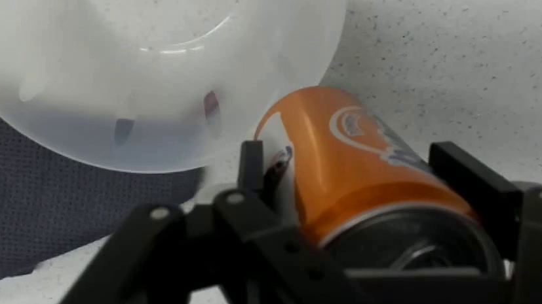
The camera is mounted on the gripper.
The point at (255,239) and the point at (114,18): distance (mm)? 258 mm
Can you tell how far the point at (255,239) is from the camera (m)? 0.101 m
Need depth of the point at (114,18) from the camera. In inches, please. 12.3 in
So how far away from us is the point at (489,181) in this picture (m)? 0.135 m
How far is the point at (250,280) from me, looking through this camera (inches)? 4.2 in
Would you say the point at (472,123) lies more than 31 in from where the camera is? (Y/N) N
